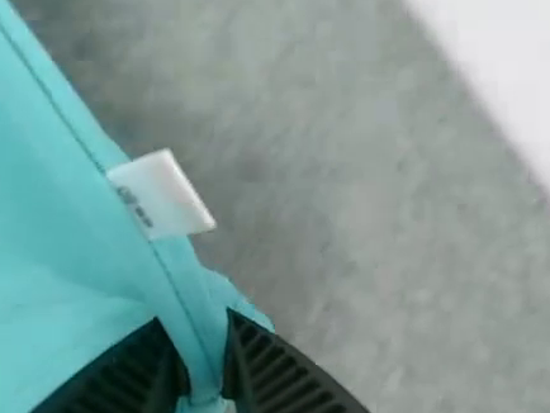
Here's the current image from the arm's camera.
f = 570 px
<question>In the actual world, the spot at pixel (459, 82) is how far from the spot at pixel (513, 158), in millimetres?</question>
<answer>69 millimetres</answer>
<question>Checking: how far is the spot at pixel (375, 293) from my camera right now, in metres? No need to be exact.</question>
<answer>0.32 metres</answer>
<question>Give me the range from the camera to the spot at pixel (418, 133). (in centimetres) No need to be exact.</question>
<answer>35 centimetres</answer>
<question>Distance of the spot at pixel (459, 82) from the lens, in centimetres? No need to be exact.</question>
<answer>37 centimetres</answer>
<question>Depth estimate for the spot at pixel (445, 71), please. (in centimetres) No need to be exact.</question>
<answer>36 centimetres</answer>
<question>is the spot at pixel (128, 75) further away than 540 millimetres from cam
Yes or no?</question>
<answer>No</answer>
